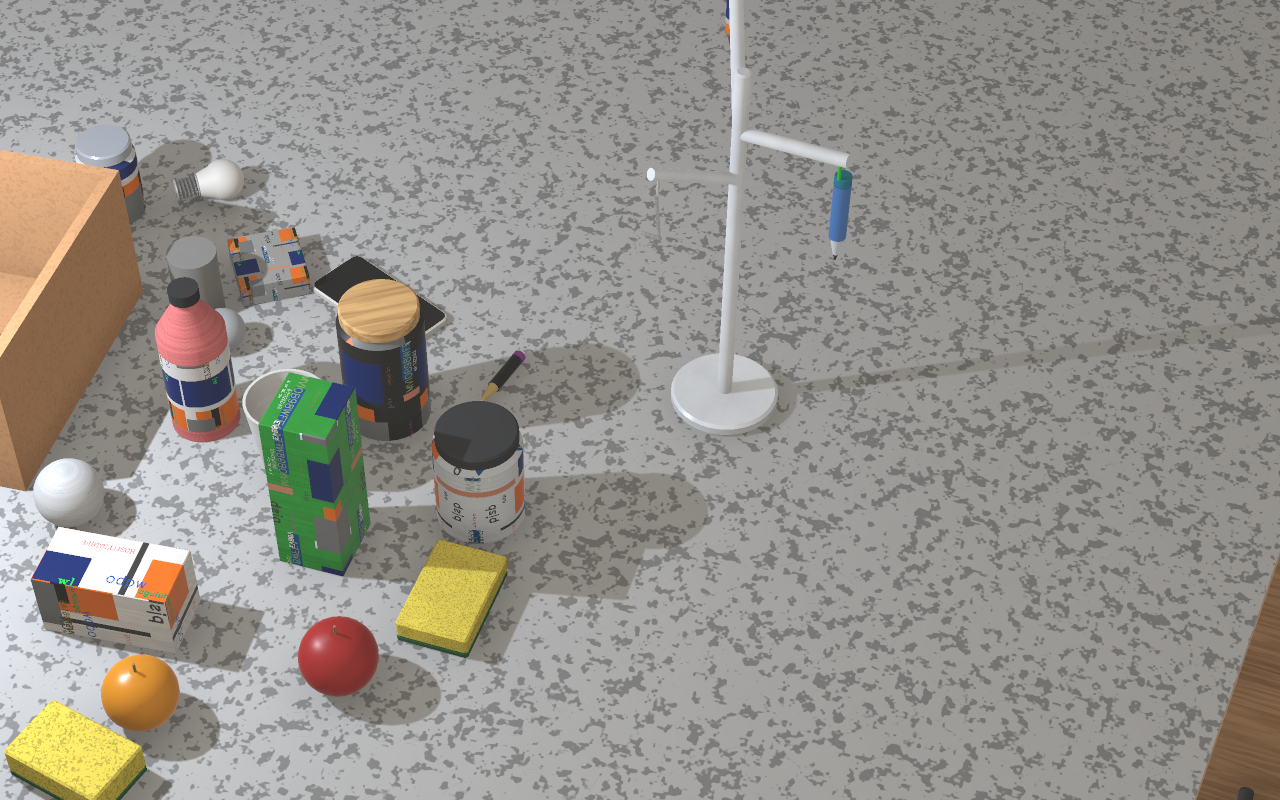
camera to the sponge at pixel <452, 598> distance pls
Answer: 206 cm
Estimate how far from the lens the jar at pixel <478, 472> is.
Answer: 206 cm
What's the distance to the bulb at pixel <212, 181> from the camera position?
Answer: 246 cm
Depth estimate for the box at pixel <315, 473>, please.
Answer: 201 cm
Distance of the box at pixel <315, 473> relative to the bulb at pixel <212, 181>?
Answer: 58 cm
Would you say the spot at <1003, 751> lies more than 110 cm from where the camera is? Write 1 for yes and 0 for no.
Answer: 1
